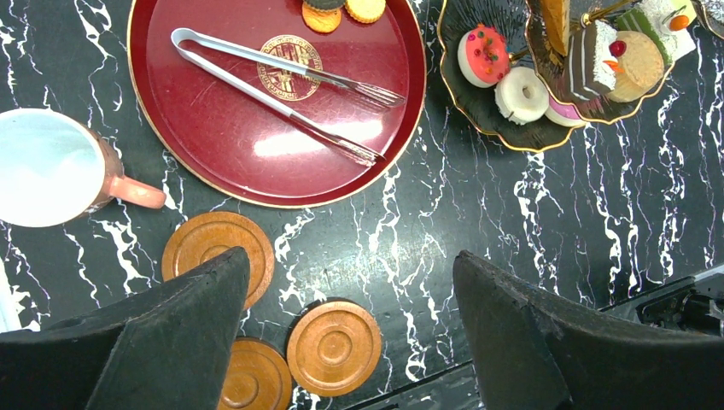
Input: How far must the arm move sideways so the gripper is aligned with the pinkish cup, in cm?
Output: Left by 26.5cm
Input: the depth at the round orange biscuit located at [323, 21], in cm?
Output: 40.0cm
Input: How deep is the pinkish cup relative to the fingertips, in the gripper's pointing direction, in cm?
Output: 15.3cm
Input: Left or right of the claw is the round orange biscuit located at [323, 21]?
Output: Left
